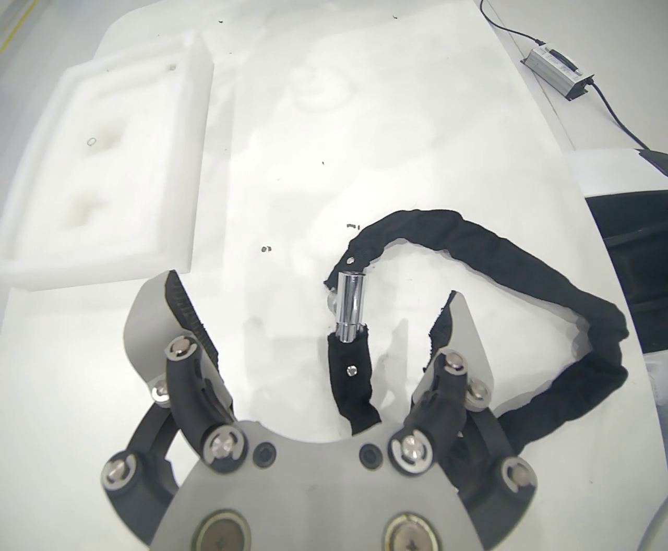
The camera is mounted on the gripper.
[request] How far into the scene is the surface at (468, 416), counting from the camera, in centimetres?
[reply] 7.9 centimetres.
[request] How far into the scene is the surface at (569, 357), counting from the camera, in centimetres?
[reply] 17.1 centimetres.
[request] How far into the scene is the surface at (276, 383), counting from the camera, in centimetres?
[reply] 19.1 centimetres.
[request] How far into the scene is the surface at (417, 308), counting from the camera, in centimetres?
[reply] 19.6 centimetres.
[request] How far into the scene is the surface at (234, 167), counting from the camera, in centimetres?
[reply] 26.1 centimetres.
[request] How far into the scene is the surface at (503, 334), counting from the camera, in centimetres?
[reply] 18.2 centimetres.
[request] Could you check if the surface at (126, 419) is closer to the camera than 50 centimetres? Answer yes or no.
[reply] Yes.
